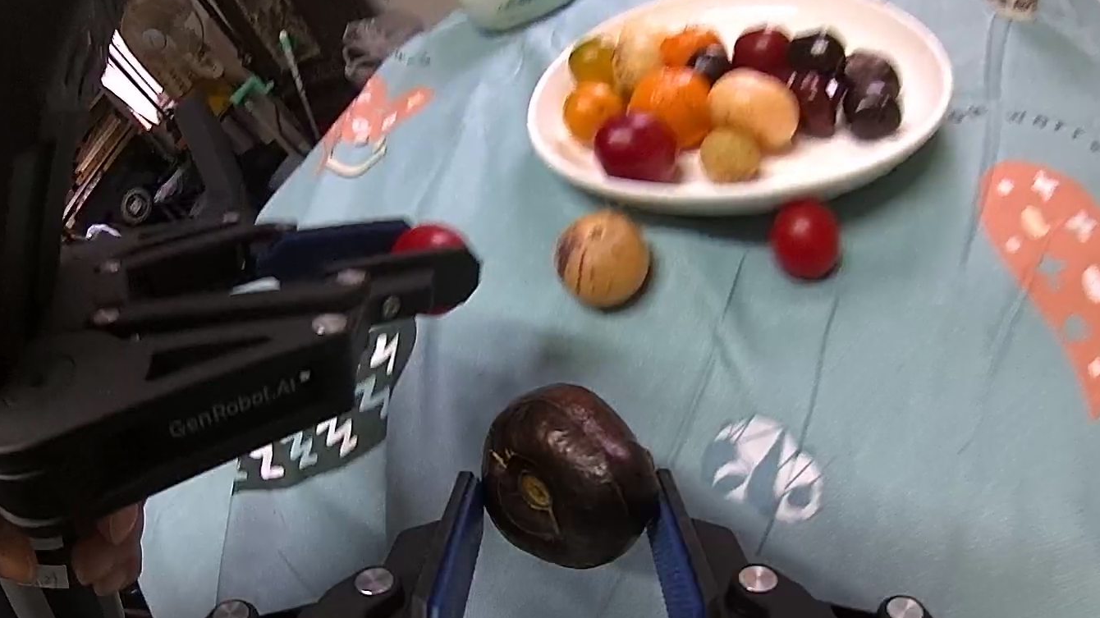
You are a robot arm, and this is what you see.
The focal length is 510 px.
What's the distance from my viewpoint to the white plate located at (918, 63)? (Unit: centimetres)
I'd say 20 centimetres.
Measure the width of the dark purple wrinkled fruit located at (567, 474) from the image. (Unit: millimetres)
Somewhere near 43 millimetres.
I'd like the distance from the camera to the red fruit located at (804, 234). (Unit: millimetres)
It's about 181 millimetres away.
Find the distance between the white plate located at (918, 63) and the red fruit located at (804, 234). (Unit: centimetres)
It's about 16 centimetres.
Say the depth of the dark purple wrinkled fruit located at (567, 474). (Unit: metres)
Its depth is about 0.10 metres.
